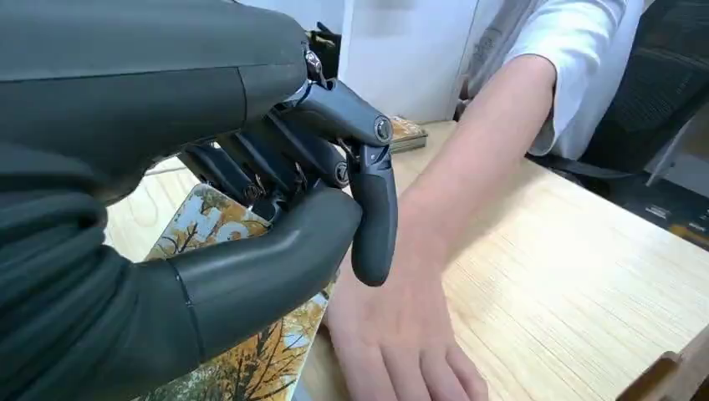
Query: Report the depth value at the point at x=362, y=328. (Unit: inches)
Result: 7.3 inches
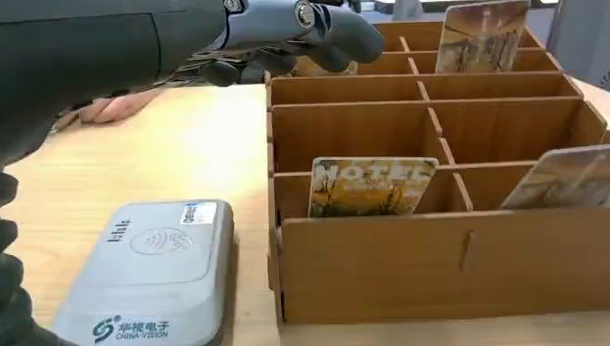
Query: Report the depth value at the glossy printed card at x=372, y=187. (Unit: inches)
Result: 7.0 inches
